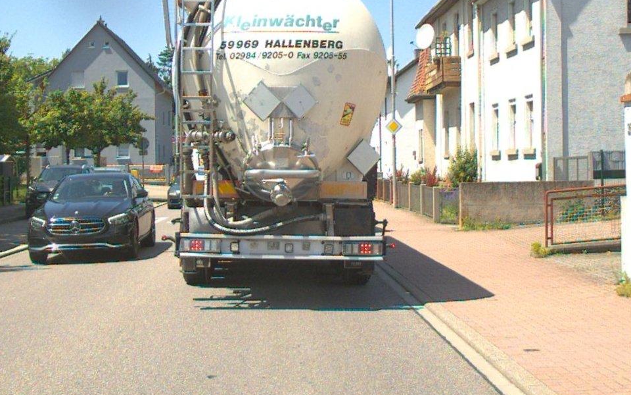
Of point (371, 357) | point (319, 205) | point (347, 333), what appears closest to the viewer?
point (371, 357)

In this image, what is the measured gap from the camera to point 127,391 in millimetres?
7291

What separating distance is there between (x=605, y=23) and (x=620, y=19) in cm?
38

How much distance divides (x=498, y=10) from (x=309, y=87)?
23.3 meters

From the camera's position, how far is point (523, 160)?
30773mm

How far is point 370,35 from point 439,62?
2927 centimetres

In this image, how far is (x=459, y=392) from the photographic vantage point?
7.43 m

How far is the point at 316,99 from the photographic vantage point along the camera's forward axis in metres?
11.4

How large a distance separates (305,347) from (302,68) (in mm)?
3444

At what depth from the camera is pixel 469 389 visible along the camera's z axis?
7552 millimetres

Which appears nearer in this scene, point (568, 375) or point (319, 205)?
point (568, 375)

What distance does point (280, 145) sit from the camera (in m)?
11.3

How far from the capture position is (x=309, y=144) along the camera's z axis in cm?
1141

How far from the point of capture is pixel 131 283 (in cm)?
1439

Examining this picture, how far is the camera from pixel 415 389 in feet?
24.8

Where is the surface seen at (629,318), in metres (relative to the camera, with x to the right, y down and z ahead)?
(3.10, 1.14, 10.60)

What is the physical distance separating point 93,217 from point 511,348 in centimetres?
1081

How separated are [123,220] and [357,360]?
10.7 meters

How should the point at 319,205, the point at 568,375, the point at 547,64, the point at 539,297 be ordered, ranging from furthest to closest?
the point at 547,64, the point at 319,205, the point at 539,297, the point at 568,375

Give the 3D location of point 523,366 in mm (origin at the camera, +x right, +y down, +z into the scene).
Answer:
(1595, 1231, 8212)

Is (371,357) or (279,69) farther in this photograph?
(279,69)

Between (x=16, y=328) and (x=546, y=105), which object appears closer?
(x=16, y=328)

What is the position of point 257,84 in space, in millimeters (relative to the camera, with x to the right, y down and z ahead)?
(-627, -1166, 11475)
